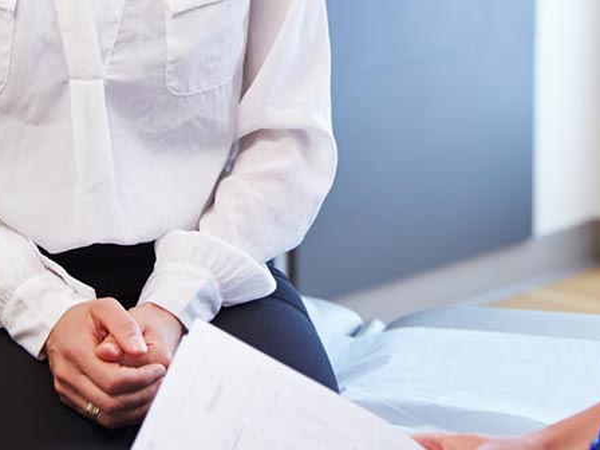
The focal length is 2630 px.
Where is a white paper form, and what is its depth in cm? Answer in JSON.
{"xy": [252, 406], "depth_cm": 202.3}
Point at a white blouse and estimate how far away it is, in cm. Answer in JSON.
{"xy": [66, 60], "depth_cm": 233.5}
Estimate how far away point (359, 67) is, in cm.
368.3
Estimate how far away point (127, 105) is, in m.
2.35
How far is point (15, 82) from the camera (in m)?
2.32
